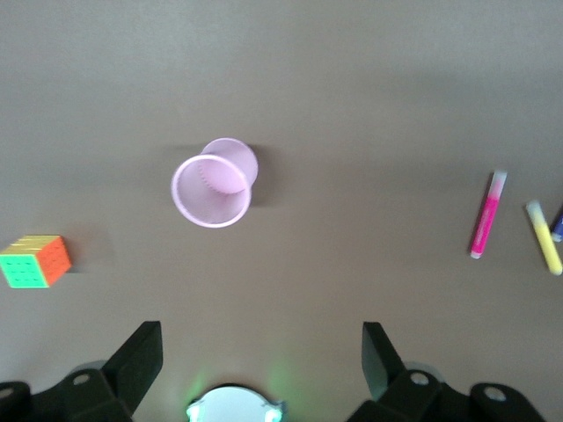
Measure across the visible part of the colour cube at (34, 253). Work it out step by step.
Physical span ≈ 8.2 cm
Opposite edges: (34, 235), (36, 287)
Span in the image = √((36 - 34)² + (287 - 235)²) = 52 px
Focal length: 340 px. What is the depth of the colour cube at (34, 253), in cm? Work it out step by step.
Depth = focal length × physical span / span in the image = 340 × 8.2 / 52 = 53.6 cm
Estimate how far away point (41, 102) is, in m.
0.452
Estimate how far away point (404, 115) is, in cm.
43.1
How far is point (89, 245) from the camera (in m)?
0.545
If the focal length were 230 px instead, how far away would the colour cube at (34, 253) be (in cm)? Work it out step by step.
Depth = focal length × physical span / span in the image = 230 × 8.2 / 52 = 36.3 cm
